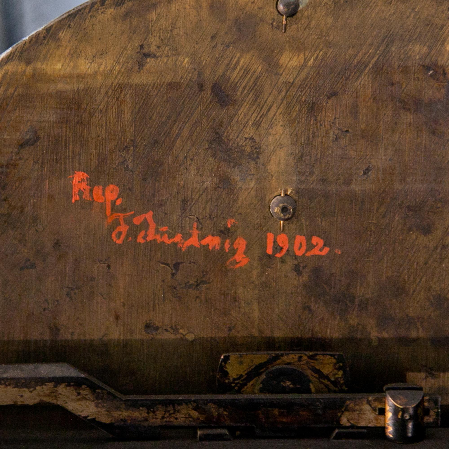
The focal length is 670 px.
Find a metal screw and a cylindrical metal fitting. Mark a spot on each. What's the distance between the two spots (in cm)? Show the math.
Metal screw: pixel (282, 207), depth ≈ 24.4 cm
Cylindrical metal fitting: pixel (404, 413), depth ≈ 23.0 cm
Difference across the image ≈ 8.1 cm
Depth difference = 24.4 − 23.0 = 1.4 cm
Distance = √(difference across the image² + depth difference²) = √(8.1² + 1.4²) = 8.2 cm
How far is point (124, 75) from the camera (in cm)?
24.2
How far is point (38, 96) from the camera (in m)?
0.241
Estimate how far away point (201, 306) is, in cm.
24.6
